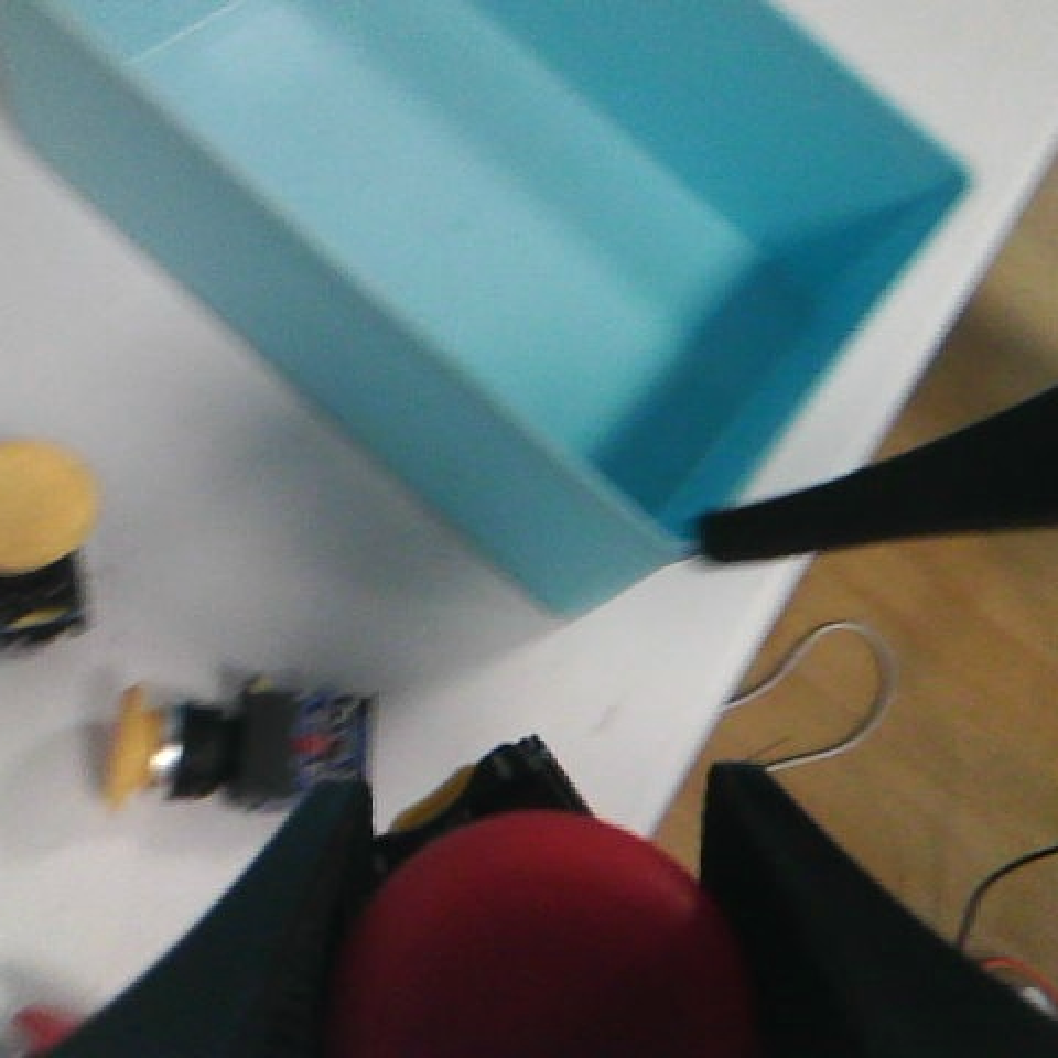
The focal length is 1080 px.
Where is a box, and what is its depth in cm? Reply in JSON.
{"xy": [560, 247], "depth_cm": 47.3}
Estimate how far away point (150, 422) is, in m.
0.391
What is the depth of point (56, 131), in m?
0.388
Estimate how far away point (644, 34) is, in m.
0.460
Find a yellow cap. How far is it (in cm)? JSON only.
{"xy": [23, 501], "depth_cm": 28.9}
